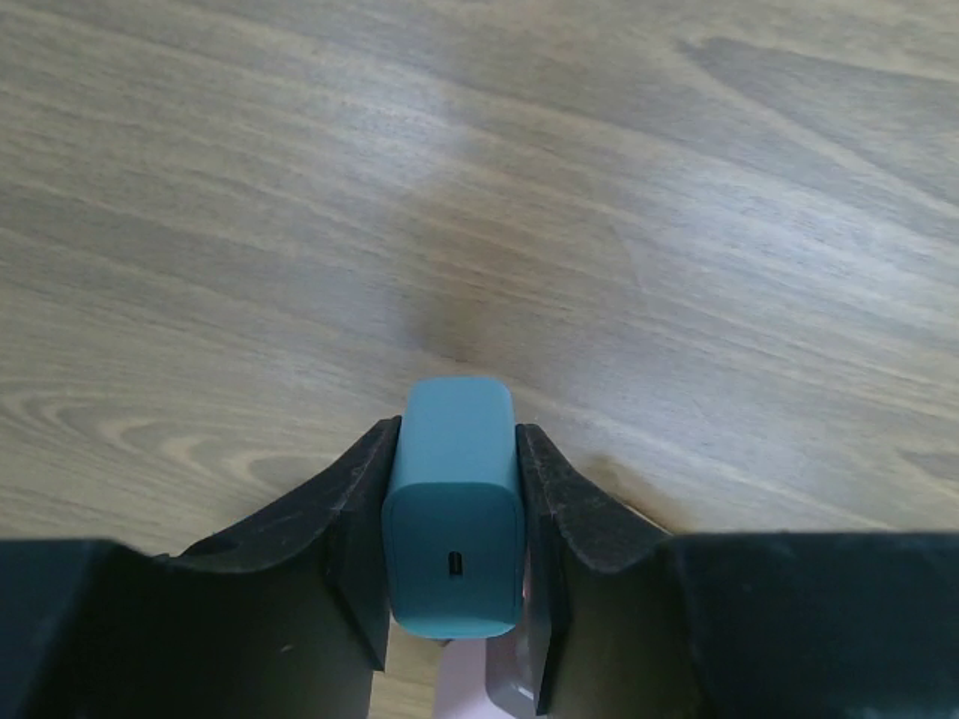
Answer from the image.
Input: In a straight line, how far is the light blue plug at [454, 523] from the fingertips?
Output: That's about 37 mm.
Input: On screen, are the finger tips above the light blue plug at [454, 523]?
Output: Yes.
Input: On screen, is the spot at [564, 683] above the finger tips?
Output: No.
